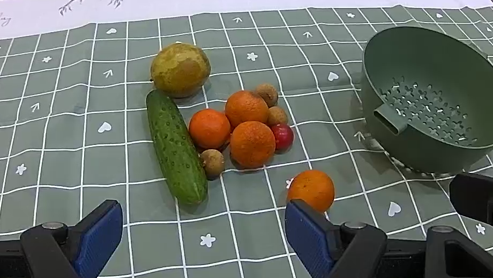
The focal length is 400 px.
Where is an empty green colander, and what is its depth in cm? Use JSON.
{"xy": [438, 97], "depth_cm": 46.5}
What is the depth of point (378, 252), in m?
0.083
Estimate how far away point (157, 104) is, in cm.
42.7
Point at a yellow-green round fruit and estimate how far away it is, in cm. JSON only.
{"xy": [179, 68], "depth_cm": 44.1}
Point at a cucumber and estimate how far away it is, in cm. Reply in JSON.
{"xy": [175, 154], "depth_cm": 37.6}
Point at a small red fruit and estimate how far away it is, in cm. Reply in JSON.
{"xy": [282, 136], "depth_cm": 40.8}
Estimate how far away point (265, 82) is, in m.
0.489
